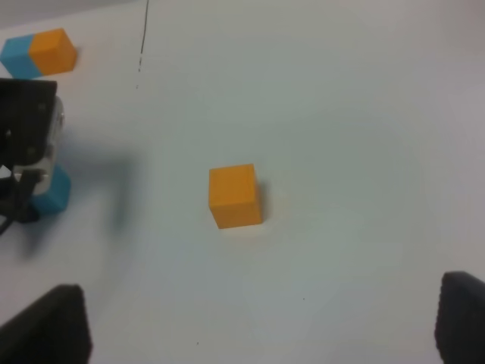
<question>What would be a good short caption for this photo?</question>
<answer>Colored blocks on a pale tabletop</answer>
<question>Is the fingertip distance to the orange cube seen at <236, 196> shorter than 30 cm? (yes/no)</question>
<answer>Yes</answer>
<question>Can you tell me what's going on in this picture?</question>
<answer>A pale, mostly empty surface is seen from above, with a few orange and blue blocks on it. A black mechanical part reaches in from the left near one of the blue blocks, and dark gripper tips show at the lower corners.</answer>
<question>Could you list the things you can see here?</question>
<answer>orange blocks, blue blocks, black mechanical part, dark gripper tips, pale surface</answer>
